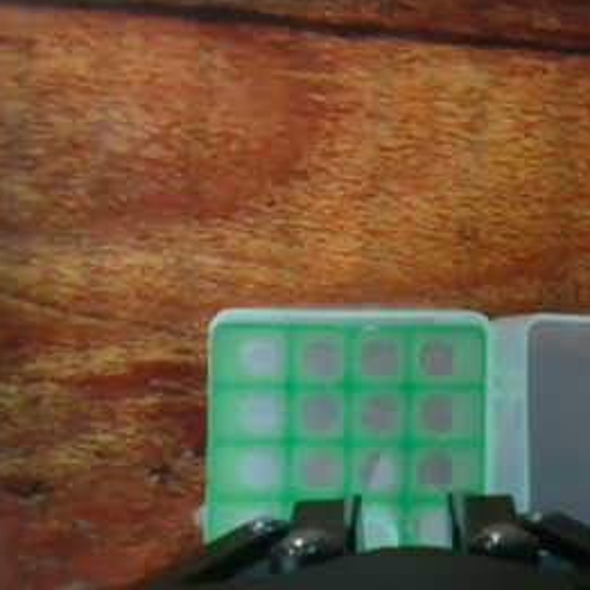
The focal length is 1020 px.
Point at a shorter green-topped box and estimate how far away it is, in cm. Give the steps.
Pixel: (349, 387)
Endpoints: (210, 425), (485, 430)
Apparent span = sqrt((485 - 210)^2 + (430 - 425)^2) = 275 px
Real span: about 8.3 cm
Distance from the camera = focal length * real span / apparent span = 1020 * 8.3 / 275 = 30.8 cm
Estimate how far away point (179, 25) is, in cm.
44.6
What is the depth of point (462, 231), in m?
0.442
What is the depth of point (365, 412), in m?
0.306
